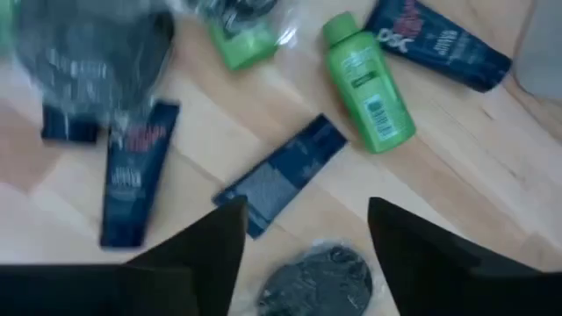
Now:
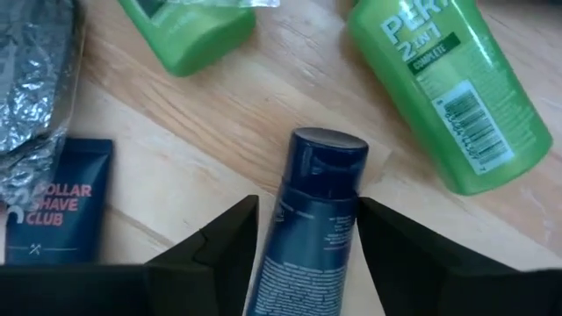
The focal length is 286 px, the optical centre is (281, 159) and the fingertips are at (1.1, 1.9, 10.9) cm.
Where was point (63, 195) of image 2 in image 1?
[149, 133]
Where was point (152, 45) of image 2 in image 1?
[224, 54]
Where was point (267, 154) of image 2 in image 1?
[274, 125]
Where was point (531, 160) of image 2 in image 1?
[405, 136]
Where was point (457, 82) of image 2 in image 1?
[373, 94]
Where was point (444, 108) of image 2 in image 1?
[367, 106]
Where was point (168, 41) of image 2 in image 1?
[233, 54]
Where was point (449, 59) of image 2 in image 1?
[370, 83]
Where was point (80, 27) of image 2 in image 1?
[172, 39]
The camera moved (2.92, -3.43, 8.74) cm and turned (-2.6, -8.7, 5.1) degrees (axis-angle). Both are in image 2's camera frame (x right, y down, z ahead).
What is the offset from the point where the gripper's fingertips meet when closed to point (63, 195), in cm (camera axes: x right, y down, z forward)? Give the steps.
In image 1: (149, 133)
Lens distortion: small
Corrected for the turn = (149, 133) rotated by (2.6, 8.7, -5.1) degrees = (196, 131)
Parallax in x = 196 - 63 = 133 px
Pixels from centre = 196 - 281 = -85 px
Depth = (focal length * move right - pixels from centre * move ahead) / parallax = (286 * 2.92 - (-85) * 8.74) / 133 = (835.12 - (-742.9)) / 133 = 1578.02 / 133 = 11.9 cm
Right of the camera = (x - centre x) * depth / focal length = (63 - 281) * 11.9 / 286 = -9.1 cm
Down from the camera = (y - centre y) * depth / focal length = (195 - 159) * 11.9 / 286 = 1.5 cm
From the fingertips = (right, down, depth) - fingertips = (-9.1, 1.5, 11.9) - (1.1, 1.9, 10.9) = (-10.2, -0.4, 1.0) cm
Would closing now pinch that exact spot? no
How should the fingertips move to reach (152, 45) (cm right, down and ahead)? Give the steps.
In image 1: (224, 54)
Lens distortion: small
Corrected for the turn = (224, 54) rotated by (2.6, 8.7, -5.1) degrees = (258, 45)
Parallax in x = 258 - 152 = 106 px
Pixels from centre = 258 - 281 = -23 px
Depth = (focal length * move right - pixels from centre * move ahead) / parallax = (286 * 2.92 - (-23) * 8.74) / 106 = (835.12 - (-201.02)) / 106 = 1036.14 / 106 = 9.8 cm
Right of the camera = (x - centre x) * depth / focal length = (152 - 281) * 9.8 / 286 = -4.4 cm
Down from the camera = (y - centre y) * depth / focal length = (45 - 159) * 9.8 / 286 = -3.9 cm
From the fingertips = (right, down, depth) - fingertips = (-4.4, -3.9, 9.8) - (1.1, 1.9, 10.9) = (-5.5, -5.8, -1.1) cm
Would closing now pinch that exact spot? no
